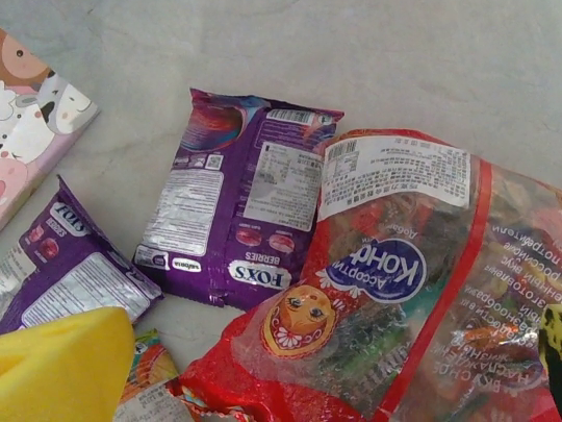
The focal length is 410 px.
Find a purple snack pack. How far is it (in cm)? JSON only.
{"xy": [227, 237], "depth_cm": 28.7}
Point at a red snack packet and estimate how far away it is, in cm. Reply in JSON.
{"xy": [440, 254], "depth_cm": 19.8}
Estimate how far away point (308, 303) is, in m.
0.20
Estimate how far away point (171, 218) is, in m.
0.30
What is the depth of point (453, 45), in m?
0.36
